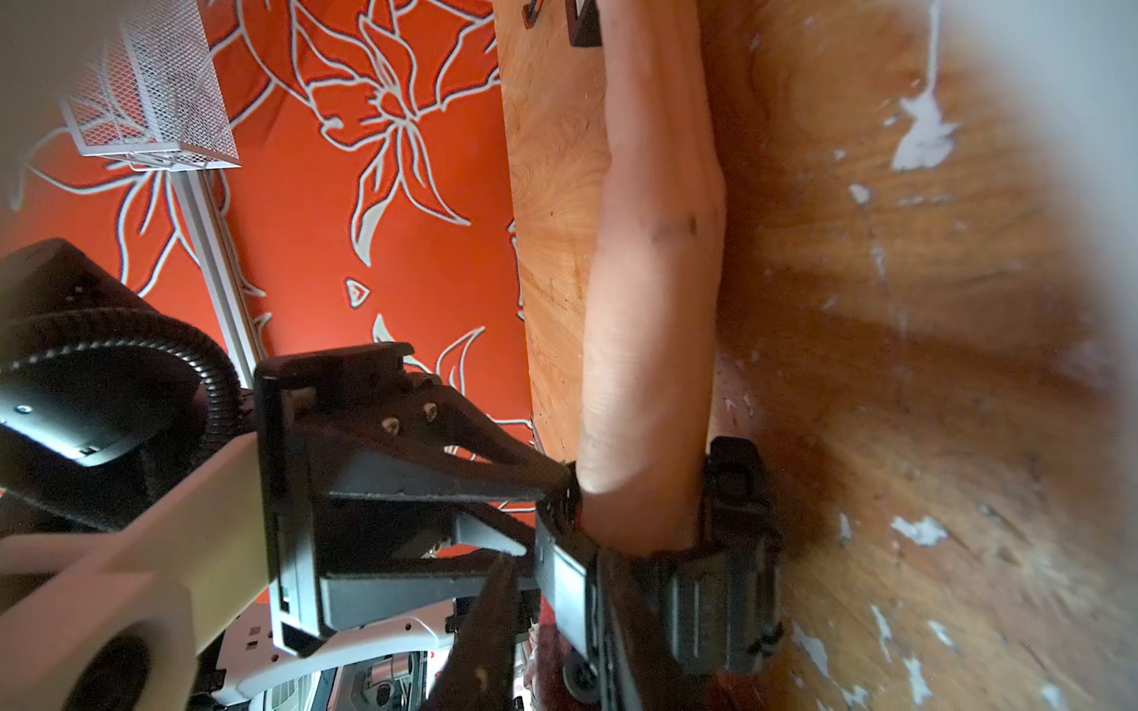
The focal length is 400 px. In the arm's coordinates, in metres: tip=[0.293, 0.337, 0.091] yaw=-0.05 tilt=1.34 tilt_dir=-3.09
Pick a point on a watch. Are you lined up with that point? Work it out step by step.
Watch: at (732, 554)
Going straight down, the gripper lands at: (687, 543)
Offset right in the picture ≈ 0.005 m
Offset up in the picture ≈ 0.000 m
Picture right, in the arm's axes = (cos(yaw), sin(yaw)) = (cos(-0.05), sin(-0.05)) = (0.999, -0.050)
Picture up, in the arm's axes = (-sin(yaw), cos(yaw)) = (0.050, 0.999)
Move = offset right × picture right + offset up × picture up = 0.005 × (0.999, -0.050) + 0.000 × (0.050, 0.999) = (0.005, 0.000) m
New position = tip + move = (0.293, 0.337) + (0.005, 0.000) = (0.298, 0.337) m
Distance to move = √(0.005² + 0.000²) = 0.005 m
Lined up (within 0.02 m)? 0.005 < 0.02, so yes
